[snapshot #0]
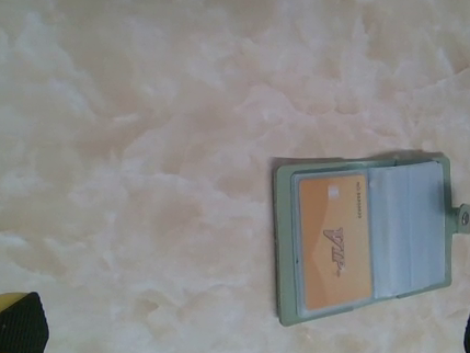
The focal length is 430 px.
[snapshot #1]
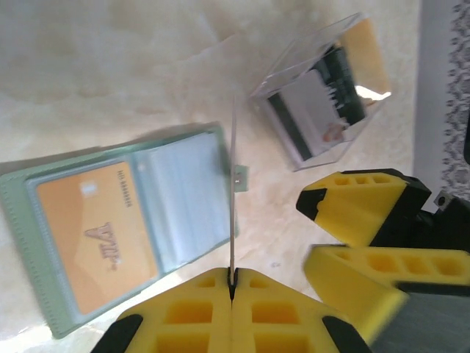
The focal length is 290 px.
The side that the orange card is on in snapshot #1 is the left.
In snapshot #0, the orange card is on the right.
